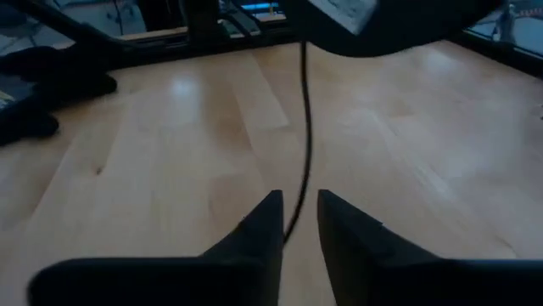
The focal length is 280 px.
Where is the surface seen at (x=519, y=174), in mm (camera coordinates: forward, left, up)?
(204, -183, -15)

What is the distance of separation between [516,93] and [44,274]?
395 millimetres

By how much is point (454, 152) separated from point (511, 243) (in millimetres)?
84

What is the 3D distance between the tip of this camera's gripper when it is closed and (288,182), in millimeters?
104

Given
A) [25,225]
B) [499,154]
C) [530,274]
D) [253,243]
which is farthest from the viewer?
[499,154]

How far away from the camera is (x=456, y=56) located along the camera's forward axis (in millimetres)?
375

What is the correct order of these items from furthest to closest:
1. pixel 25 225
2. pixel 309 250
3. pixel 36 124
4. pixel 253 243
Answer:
pixel 36 124 → pixel 25 225 → pixel 309 250 → pixel 253 243

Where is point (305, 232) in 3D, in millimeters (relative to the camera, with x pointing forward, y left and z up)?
(178, -20, -51)

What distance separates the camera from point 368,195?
199 mm

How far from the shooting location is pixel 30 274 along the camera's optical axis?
0.545ft

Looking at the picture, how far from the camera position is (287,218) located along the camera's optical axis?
0.187 meters

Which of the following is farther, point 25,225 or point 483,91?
point 483,91

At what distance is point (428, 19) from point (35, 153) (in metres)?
0.331

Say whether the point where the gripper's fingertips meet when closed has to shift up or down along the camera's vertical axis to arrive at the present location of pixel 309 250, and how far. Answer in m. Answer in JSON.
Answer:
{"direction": "down", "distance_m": 0.040}

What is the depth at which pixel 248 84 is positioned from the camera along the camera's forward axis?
34.4 centimetres

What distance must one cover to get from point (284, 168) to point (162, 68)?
11.04 inches

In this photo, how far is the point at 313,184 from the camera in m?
0.209

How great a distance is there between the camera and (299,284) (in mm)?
152

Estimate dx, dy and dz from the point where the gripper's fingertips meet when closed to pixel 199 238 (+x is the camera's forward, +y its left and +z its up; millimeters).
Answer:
(69, 59, -36)

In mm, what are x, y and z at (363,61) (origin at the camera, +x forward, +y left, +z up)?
(378, -122, 127)

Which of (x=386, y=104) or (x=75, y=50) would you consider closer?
(x=386, y=104)

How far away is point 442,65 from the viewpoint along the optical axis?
0.356 m

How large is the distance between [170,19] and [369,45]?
81.8 cm

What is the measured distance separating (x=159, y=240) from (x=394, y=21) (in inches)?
7.00

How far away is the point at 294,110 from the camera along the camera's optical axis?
290 millimetres

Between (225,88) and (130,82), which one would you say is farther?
(130,82)

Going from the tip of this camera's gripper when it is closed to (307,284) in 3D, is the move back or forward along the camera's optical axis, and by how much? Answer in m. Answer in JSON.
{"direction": "forward", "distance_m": 0.043}
